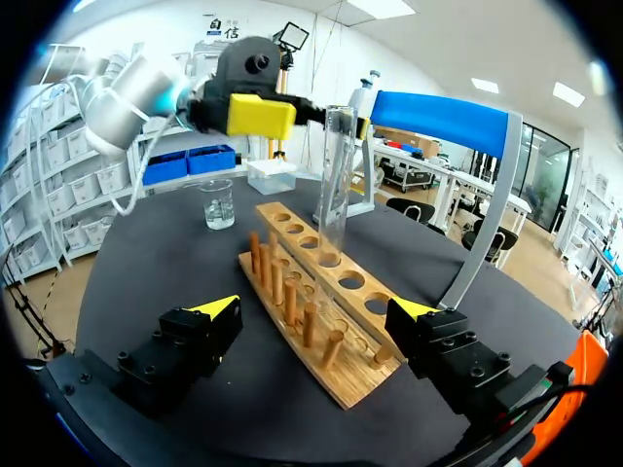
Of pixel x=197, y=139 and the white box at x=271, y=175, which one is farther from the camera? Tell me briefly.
Depth comparison of the white box at x=271, y=175 and pixel x=197, y=139: the farther is pixel x=197, y=139.
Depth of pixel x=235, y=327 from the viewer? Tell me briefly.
The estimated depth of pixel x=235, y=327 from the camera is 95 millimetres.
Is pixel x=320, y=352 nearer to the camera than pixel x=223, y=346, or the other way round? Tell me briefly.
Weighing pixel x=223, y=346 against pixel x=320, y=352 for camera distance, the nearer is pixel x=223, y=346.
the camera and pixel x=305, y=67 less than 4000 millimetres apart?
yes
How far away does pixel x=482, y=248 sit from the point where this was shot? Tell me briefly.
Pixel x=482, y=248 appears at a camera distance of 181 millimetres.
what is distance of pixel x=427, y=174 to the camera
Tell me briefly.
From where the picture was taken, pixel x=427, y=174 is about 3277 millimetres away.
